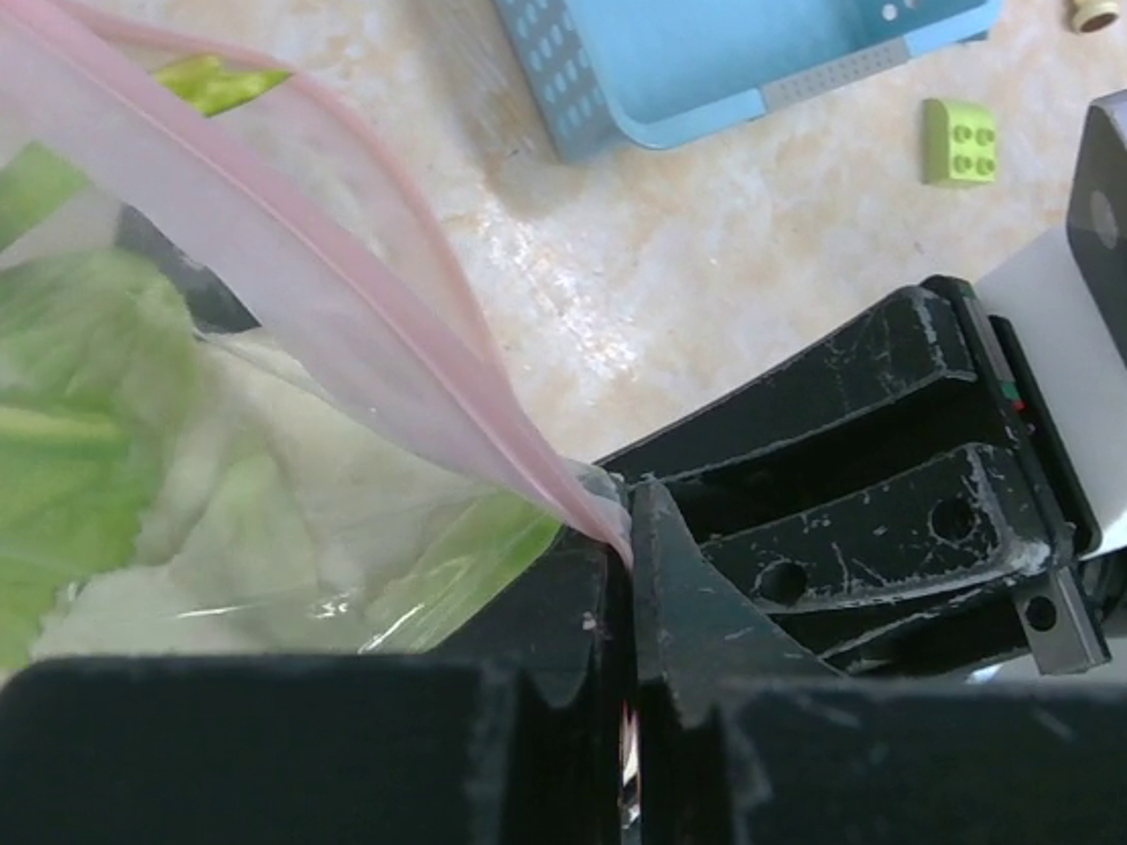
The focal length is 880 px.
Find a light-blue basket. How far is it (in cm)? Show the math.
Pixel: (693, 15)
Endpoints: (508, 32), (983, 32)
Size in pixels = 983 - 508 = 475 px
Real size ≈ 21.3 cm
Depth = focal length * real size / size in pixels = 880 * 21.3 / 475 = 39.5 cm
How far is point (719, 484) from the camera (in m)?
0.18
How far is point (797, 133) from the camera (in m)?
0.46
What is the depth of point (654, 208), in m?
0.43
